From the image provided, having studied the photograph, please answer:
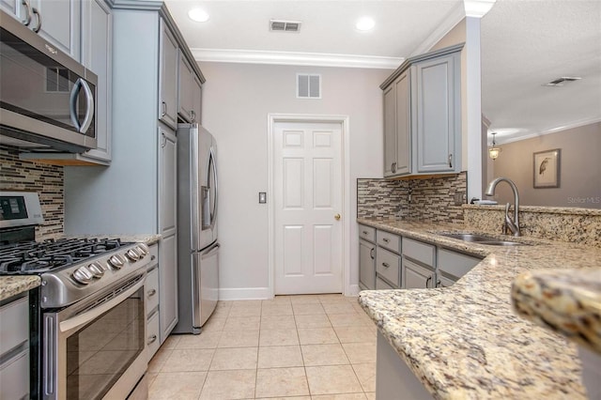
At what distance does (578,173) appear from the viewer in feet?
11.2

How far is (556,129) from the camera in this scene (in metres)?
3.71

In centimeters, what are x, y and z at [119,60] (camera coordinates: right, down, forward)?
(-124, -96, 199)

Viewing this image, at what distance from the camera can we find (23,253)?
1275 mm

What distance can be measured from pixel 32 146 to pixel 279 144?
7.26 ft

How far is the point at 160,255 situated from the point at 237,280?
1358 millimetres

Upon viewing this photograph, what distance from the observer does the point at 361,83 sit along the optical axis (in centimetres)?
342

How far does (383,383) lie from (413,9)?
9.38 feet

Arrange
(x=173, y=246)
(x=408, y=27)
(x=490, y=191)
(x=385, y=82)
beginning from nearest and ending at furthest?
1. (x=490, y=191)
2. (x=173, y=246)
3. (x=408, y=27)
4. (x=385, y=82)

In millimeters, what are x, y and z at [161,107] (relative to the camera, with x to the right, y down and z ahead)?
(-977, -648, 2031)

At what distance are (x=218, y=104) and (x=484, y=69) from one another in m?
2.98

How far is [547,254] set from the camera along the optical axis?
4.28 ft

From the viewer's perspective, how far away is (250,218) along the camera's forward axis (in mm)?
3275

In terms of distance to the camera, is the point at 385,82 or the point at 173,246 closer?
the point at 173,246

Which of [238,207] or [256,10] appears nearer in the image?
[256,10]

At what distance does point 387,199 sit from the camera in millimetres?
3447

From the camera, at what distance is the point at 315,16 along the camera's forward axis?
8.50 feet

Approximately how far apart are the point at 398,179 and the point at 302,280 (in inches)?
65.1

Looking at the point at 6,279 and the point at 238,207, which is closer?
the point at 6,279

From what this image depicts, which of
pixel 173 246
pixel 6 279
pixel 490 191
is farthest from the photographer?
pixel 173 246

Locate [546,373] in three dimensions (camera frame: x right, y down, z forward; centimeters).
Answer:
(35, 25, 41)

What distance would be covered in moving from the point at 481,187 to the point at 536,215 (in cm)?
69

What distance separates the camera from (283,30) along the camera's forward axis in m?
2.81
